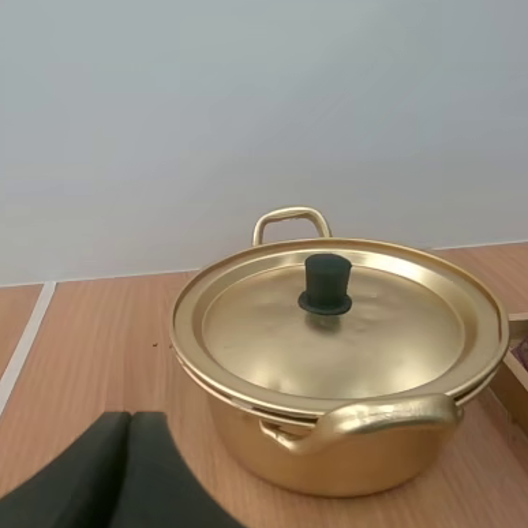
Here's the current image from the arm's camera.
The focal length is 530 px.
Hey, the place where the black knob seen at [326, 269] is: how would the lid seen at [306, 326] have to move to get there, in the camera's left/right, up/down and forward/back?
Right by 0.4 inches / up by 1.1 inches / forward by 0.1 inches.
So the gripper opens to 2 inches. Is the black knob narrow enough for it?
Yes.
